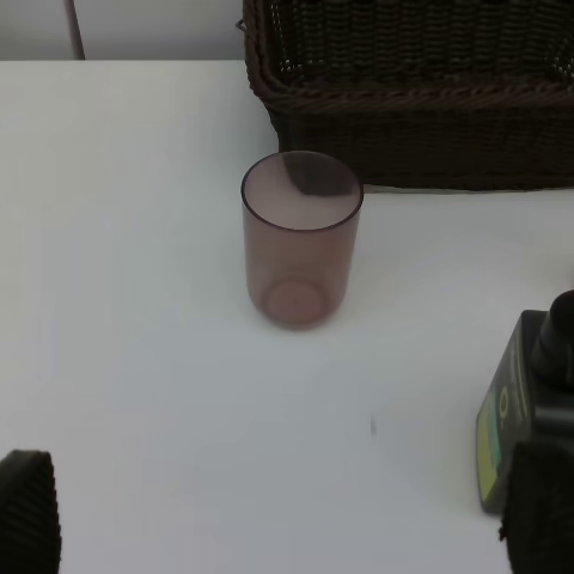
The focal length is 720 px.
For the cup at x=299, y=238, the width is 63 millimeters.
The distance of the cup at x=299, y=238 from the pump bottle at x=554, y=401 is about 154 millimeters.
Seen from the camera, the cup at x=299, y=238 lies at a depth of 395 millimeters.
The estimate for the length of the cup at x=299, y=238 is 111 millimeters.
